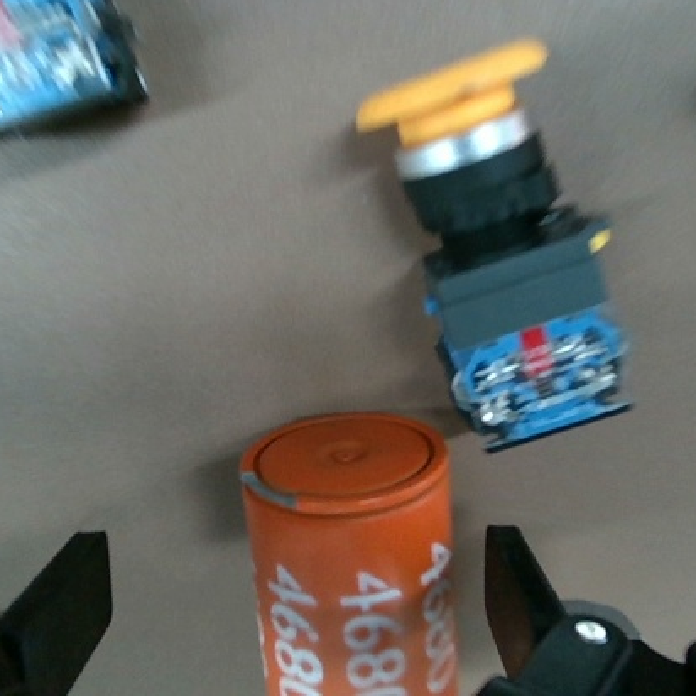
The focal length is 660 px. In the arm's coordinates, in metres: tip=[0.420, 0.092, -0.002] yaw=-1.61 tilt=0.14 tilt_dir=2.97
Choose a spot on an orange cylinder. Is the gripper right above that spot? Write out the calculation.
Orange cylinder: pixel (345, 492)
Spot straight below the gripper: (300, 545)
Error right in the picture: about 0.012 m
Error up in the picture: about 0.032 m
Picture right, in the arm's axes = (cos(yaw), sin(yaw)) = (cos(-1.61), sin(-1.61)) = (-0.039, -0.999)
Picture up, in the arm's axes = (-sin(yaw), cos(yaw)) = (0.999, -0.039)
Move = error right * picture right + error up * picture up = 0.012 * (-0.039, -0.999) + 0.032 * (0.999, -0.039) = (0.032, -0.013) m
Goal = tip + move = (0.420, 0.092) + (0.032, -0.013) = (0.452, 0.079) m
Distance to move = sqrt(0.032^2 + (-0.013)^2) = 0.035 m
Lined up (within 0.02 m)? 0.035 >= 0.02, so no
